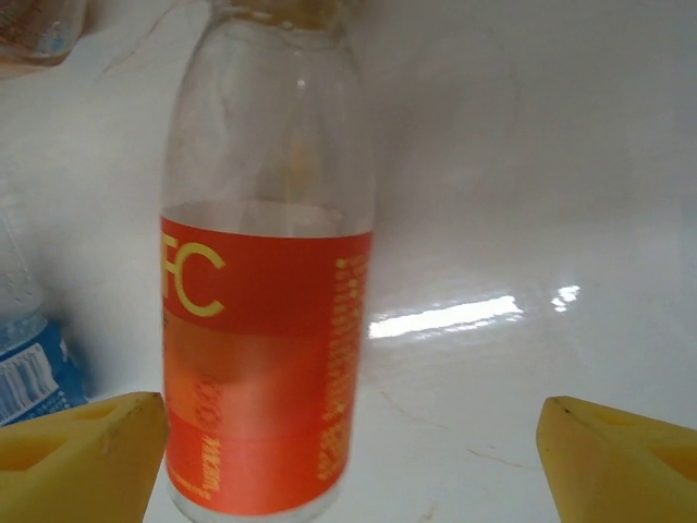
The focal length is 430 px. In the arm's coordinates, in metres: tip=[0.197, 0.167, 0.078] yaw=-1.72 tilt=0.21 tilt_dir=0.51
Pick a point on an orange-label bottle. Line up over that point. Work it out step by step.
Orange-label bottle: pixel (267, 349)
Going straight down, the gripper lands at: (363, 364)
Error right in the picture ≈ -0.021 m
Error up in the picture ≈ 0.011 m
Picture right, in the arm's axes = (cos(yaw), sin(yaw)) = (cos(-1.72), sin(-1.72)) = (-0.149, -0.989)
Picture up, in the arm's axes = (-sin(yaw), cos(yaw)) = (0.989, -0.149)
Move = error right × picture right + error up × picture up = -0.021 × (-0.149, -0.989) + 0.011 × (0.989, -0.149) = (0.014, 0.019) m
Target = tip + move = (0.197, 0.167) + (0.014, 0.019) = (0.211, 0.186) m
Distance to move = √(0.014² + 0.019²) = 0.024 m
Lined up already (within 0.02 m)? 0.024 ≥ 0.02, so no
